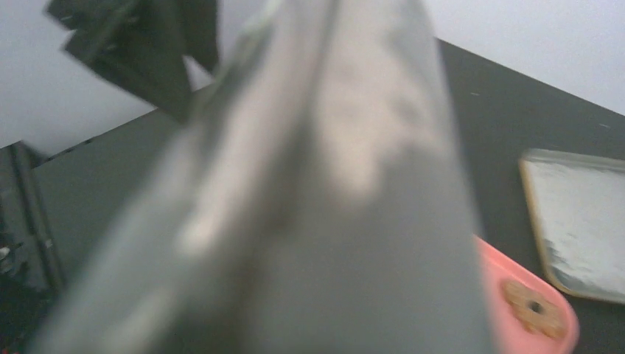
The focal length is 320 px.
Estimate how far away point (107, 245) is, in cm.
36.4
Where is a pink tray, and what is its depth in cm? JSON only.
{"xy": [495, 262], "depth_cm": 32.2}
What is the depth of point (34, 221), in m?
0.392
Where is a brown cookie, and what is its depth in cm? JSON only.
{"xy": [536, 313], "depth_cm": 28.3}
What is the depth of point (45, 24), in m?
0.436
